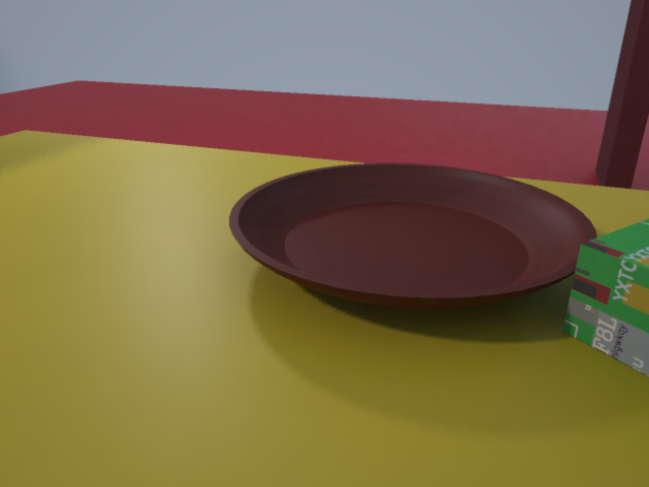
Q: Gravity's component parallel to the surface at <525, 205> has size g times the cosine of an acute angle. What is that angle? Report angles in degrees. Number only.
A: 52
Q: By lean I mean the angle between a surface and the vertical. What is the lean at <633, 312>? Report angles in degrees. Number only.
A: 0
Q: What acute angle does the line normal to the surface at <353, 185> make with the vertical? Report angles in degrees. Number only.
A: 35
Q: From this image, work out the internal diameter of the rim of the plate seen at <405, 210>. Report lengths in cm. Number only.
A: 17.7
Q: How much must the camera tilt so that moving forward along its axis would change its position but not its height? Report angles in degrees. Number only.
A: 24
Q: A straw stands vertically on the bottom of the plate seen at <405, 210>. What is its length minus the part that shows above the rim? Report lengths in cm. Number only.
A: 1.8
